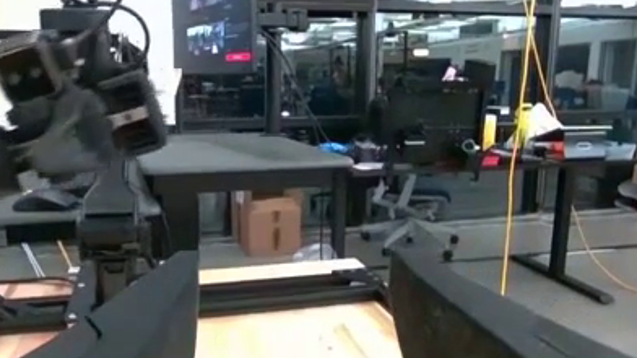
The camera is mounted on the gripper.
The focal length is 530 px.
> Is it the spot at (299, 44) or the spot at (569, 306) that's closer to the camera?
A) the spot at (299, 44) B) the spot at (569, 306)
B
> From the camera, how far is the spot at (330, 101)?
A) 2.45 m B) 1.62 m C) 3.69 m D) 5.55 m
C
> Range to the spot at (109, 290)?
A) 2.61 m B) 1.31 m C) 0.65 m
C
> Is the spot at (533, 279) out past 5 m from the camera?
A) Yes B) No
B
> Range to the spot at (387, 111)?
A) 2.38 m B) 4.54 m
A
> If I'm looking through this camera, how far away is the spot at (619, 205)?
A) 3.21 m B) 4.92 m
B
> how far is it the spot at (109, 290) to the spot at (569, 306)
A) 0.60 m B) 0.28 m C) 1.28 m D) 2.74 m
D
